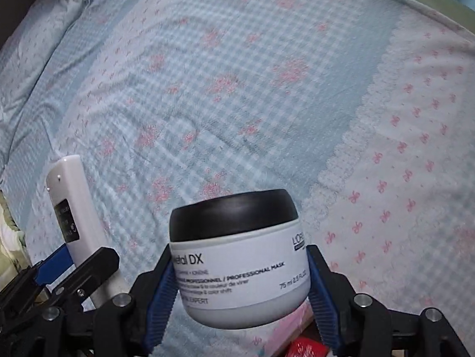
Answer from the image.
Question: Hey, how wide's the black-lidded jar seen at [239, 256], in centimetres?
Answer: Around 5.3 cm, I'd say.

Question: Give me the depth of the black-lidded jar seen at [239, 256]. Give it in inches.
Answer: 3.4 in from the camera.

